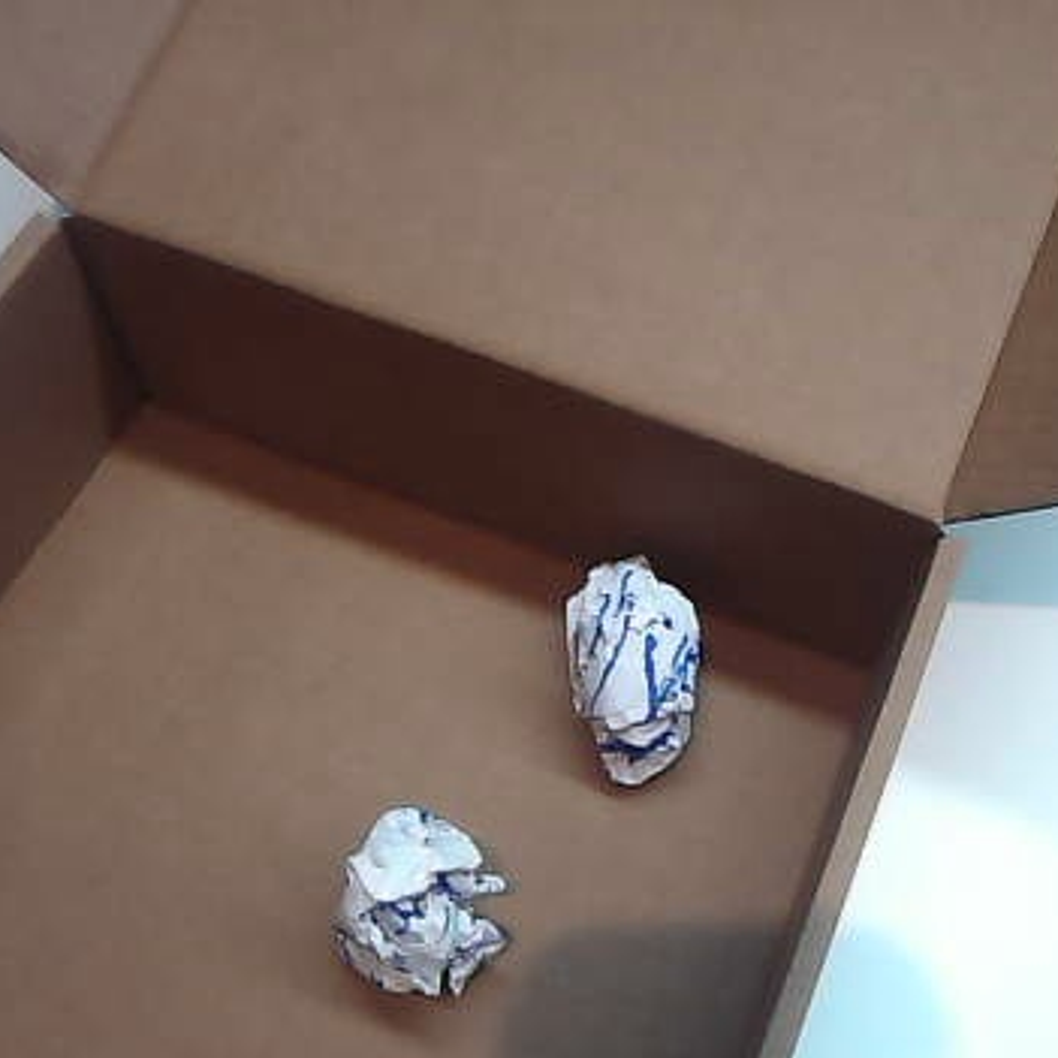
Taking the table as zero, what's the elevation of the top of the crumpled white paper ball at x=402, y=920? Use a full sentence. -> Measured up from the table, the highest point of the crumpled white paper ball at x=402, y=920 is at 3.3 centimeters.
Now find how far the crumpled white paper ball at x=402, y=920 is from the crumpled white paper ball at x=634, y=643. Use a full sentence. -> The actual distance between the crumpled white paper ball at x=634, y=643 and the crumpled white paper ball at x=402, y=920 is close to 7.4 centimeters.
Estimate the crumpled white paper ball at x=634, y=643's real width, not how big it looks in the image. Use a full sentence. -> For the crumpled white paper ball at x=634, y=643, the width is 2.7 centimeters.
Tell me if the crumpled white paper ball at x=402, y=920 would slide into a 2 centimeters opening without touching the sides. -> No.
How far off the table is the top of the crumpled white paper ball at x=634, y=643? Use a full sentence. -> The top of the crumpled white paper ball at x=634, y=643 is 3.3 centimeters above the table.
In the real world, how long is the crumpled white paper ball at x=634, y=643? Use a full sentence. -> The span of the crumpled white paper ball at x=634, y=643 along its longest direction is 4.9 centimeters.
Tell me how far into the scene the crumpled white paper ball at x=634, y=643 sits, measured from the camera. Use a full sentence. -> The distance between the camera and the crumpled white paper ball at x=634, y=643 comes out to 28.8 centimeters.
